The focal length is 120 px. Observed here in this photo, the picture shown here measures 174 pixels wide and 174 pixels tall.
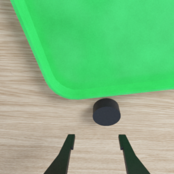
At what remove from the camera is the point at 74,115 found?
204 millimetres

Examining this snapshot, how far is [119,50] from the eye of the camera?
5.35 inches

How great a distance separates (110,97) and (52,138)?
0.147 metres

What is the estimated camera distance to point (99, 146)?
9.88 inches

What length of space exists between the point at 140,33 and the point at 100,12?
4.6 cm

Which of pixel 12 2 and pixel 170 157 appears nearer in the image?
pixel 12 2

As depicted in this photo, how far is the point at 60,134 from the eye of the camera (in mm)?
236

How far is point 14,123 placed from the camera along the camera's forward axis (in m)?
0.224

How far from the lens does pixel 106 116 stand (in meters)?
0.175

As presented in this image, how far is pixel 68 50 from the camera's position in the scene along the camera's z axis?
5.52 inches

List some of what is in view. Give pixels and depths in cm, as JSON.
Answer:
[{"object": "cap", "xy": [106, 112], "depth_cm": 17.0}]

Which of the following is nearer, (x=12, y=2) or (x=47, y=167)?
(x=12, y=2)

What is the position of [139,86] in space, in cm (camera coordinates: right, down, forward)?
(6.6, 0.0, 15.0)

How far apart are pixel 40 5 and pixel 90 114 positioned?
15.5 cm

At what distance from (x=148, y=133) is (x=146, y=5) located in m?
0.204

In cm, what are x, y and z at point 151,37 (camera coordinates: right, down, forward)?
(6.9, -5.2, 12.6)

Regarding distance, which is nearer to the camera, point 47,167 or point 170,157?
point 170,157

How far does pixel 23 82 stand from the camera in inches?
6.81
